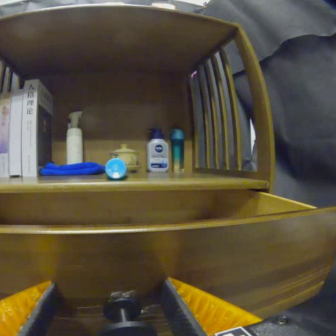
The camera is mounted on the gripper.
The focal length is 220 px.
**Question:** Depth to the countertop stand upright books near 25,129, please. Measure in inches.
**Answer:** approximately 16.2 inches

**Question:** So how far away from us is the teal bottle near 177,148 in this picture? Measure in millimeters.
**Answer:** approximately 655 millimeters

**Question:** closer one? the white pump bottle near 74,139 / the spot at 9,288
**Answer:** the spot at 9,288

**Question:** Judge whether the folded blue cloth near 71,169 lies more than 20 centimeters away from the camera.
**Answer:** yes

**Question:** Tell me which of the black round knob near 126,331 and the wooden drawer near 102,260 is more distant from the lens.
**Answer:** the wooden drawer

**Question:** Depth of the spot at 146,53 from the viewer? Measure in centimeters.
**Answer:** approximately 52.2 centimeters

